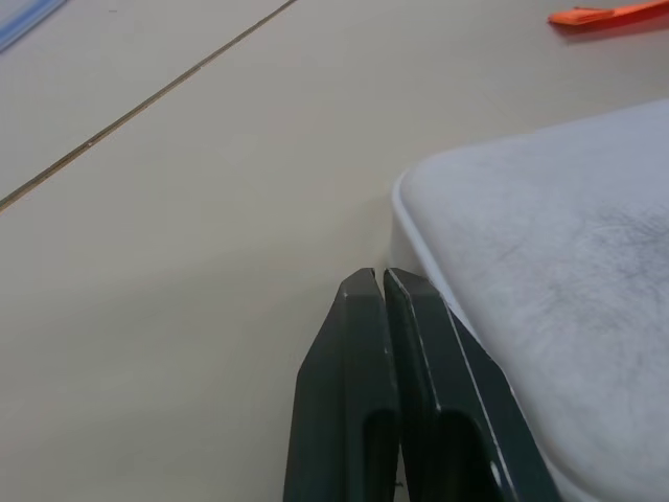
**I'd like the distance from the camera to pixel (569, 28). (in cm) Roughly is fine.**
20

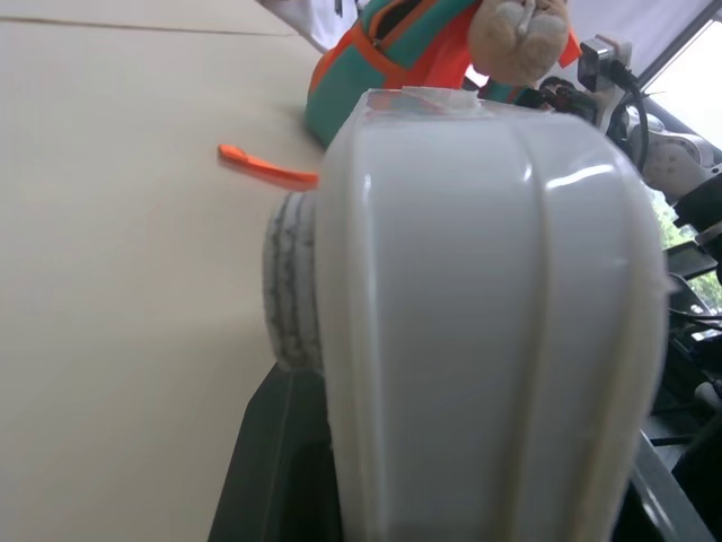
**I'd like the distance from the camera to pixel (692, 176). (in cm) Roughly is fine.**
38

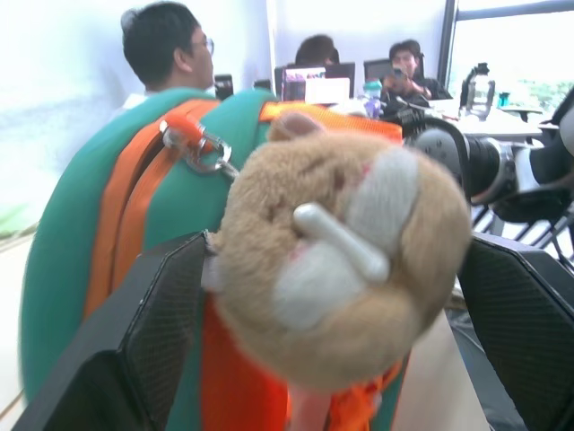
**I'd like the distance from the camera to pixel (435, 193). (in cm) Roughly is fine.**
9

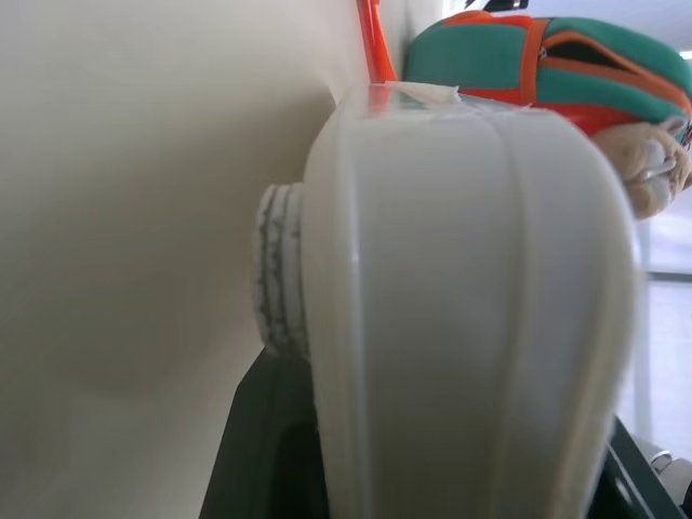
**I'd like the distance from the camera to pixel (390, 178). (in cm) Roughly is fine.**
5

